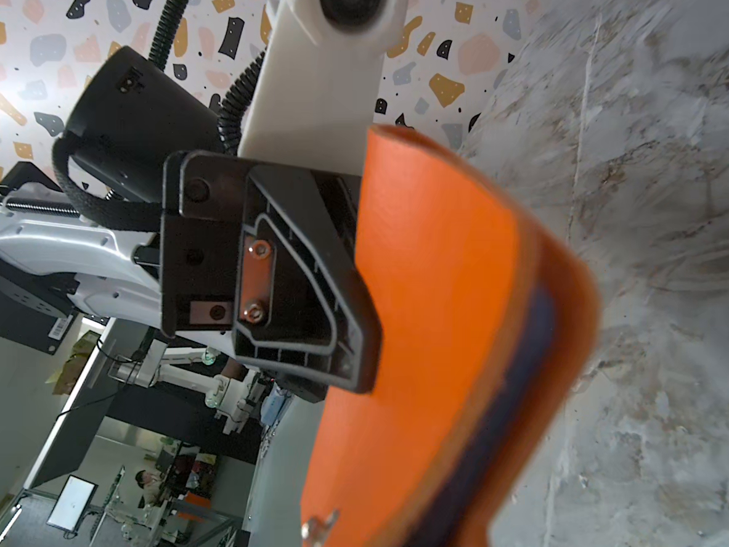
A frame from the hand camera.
Query: Is distance camera to pixel (10,186) smaller than 0.6 meters? Answer yes or no.
Result: Yes.
Query: Is distance camera to pixel (545,171) smaller than 0.2 meters? Answer yes or no.
Result: No.
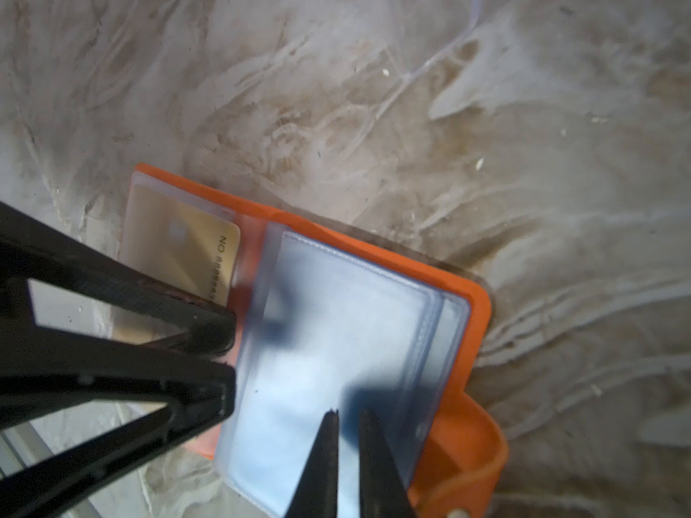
Query: Is distance camera to pixel (277,136) smaller than 0.3 meters? Answer yes or no.
Result: Yes.
Query: Is distance camera to pixel (61,440) smaller than 0.1 meters? Answer yes or no.
Result: No.
